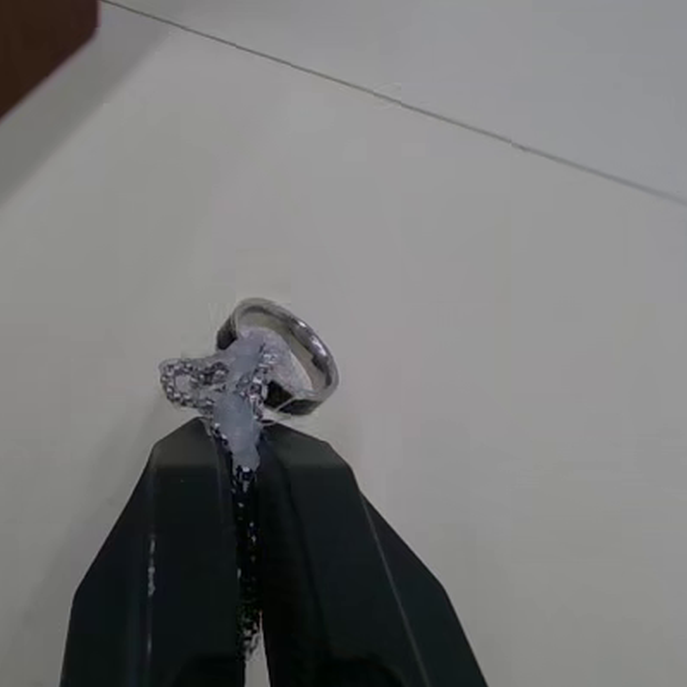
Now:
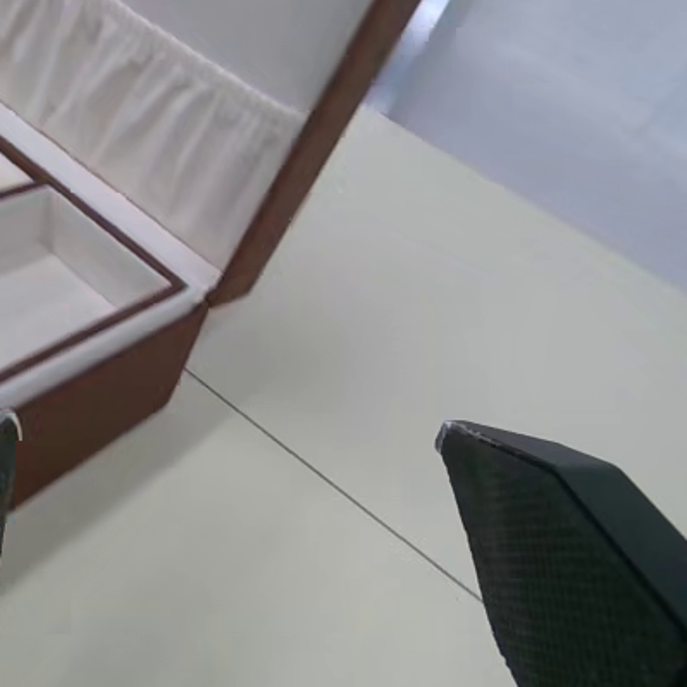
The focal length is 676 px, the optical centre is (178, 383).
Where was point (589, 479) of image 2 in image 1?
on the gripper
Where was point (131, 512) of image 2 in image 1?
[106, 130]
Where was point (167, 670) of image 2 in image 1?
[196, 241]
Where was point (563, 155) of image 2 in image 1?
out of view
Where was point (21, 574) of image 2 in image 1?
[10, 199]
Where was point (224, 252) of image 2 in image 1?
out of view
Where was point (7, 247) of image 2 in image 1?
out of view
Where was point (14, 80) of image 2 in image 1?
out of view
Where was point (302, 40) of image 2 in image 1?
out of view
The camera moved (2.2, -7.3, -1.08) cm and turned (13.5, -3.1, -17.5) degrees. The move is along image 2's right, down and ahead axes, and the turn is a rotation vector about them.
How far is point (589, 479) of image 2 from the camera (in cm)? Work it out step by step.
In image 1: it moves with the camera, so can't triangulate
Depth ≈ 7.4 cm
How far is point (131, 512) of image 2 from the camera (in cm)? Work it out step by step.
In image 1: (106, 130)
Lens distortion: small
Corrected for the turn = (106, 130) rotated by (-13.5, 3.1, 17.5) degrees = (197, 294)
Disparity in y = 294 − 512 = -218 px
Pixels from centre = 294 − 383 = -89 px
Depth = (focal length × move down − pixels from centre × move ahead) ÷ disparity = (676 × (-7.3) − (-89) × (-1.08)) ÷ (-218) = (-4934.8 − 96.12) ÷ (-218) = -5030.92 ÷ (-218) = 23.1 cm
